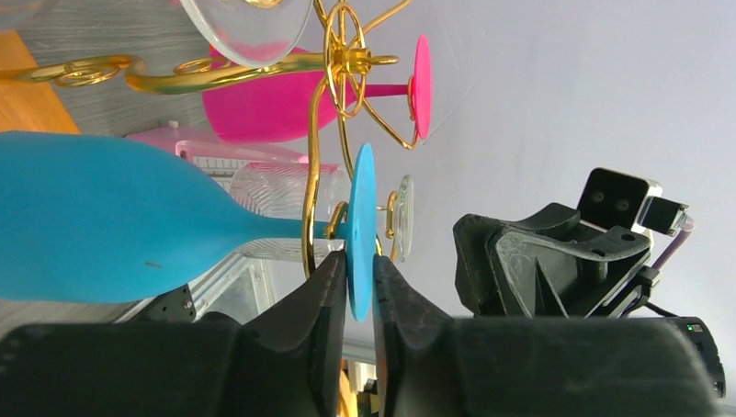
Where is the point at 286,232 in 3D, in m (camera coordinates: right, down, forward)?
(-0.034, 0.010, 0.166)

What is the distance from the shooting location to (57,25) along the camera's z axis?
0.367m

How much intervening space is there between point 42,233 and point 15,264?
0.017 meters

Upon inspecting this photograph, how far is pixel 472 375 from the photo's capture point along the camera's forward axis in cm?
3.2

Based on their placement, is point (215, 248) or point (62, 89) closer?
point (215, 248)

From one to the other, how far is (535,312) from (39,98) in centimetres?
42.4

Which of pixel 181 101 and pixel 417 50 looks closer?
pixel 417 50

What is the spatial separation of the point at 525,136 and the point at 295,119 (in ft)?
1.182

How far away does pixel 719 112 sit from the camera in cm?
48.1

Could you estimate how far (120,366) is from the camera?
0.103ft

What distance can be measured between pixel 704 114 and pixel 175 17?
670 mm

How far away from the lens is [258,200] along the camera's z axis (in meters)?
0.274

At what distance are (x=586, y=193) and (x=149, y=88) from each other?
0.302m

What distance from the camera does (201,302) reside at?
0.597 m

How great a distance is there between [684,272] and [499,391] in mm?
702

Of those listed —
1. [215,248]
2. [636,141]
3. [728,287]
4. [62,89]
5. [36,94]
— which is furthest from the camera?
[728,287]

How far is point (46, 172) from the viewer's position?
0.158 m

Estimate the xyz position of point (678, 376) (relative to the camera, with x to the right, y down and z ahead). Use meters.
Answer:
(0.025, 0.013, 0.032)

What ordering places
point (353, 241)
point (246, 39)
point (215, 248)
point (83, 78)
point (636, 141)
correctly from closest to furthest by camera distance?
1. point (246, 39)
2. point (353, 241)
3. point (215, 248)
4. point (83, 78)
5. point (636, 141)

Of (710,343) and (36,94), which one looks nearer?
(710,343)

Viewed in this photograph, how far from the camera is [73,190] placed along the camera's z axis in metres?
0.156

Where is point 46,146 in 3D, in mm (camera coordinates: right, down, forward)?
(-137, -26, 167)

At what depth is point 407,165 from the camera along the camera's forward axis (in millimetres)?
612
